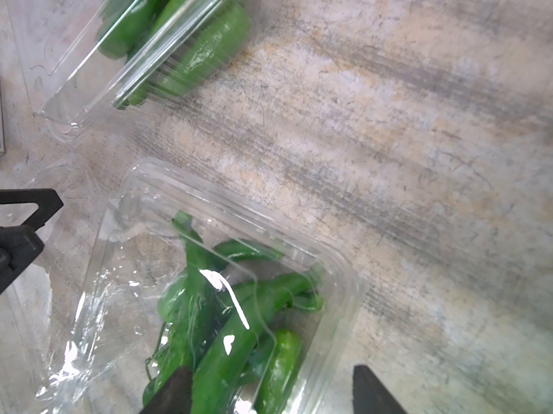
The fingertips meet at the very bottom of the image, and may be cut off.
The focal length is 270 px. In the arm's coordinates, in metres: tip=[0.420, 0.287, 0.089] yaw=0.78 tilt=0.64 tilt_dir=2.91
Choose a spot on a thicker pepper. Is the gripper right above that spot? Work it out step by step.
Thicker pepper: at (222, 358)
Where the gripper would land: (317, 329)
Gap right in the image: about -0.036 m
Gap up in the image: about -0.005 m
Image right, in the arm's axes = (cos(yaw), sin(yaw)) = (cos(0.78), sin(0.78)) = (0.711, 0.703)
Image up, in the arm's axes = (-sin(yaw), cos(yaw)) = (-0.703, 0.711)
Move = gap right * image right + gap up * image up = -0.036 * (0.711, 0.703) + (-0.005) * (-0.703, 0.711) = (-0.022, -0.029) m
Target = tip + move = (0.420, 0.287) + (-0.022, -0.029) = (0.398, 0.258) m
Distance to move = sqrt((-0.022)^2 + (-0.029)^2) = 0.036 m
Lined up (within 0.02 m)? 0.036 >= 0.02, so no
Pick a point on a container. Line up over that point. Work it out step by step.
Container: at (122, 338)
Where the gripper would land: (317, 329)
Gap right in the image: about -0.163 m
Gap up in the image: about -0.025 m
Image right, in the arm's axes = (cos(yaw), sin(yaw)) = (cos(0.78), sin(0.78)) = (0.711, 0.703)
Image up, in the arm's axes = (-sin(yaw), cos(yaw)) = (-0.703, 0.711)
Move = gap right * image right + gap up * image up = -0.163 * (0.711, 0.703) + (-0.025) * (-0.703, 0.711) = (-0.098, -0.132) m
Target = tip + move = (0.420, 0.287) + (-0.098, -0.132) = (0.322, 0.155) m
Distance to move = sqrt((-0.098)^2 + (-0.132)^2) = 0.164 m
Lined up to begin with (within 0.02 m)? 0.164 >= 0.02, so no
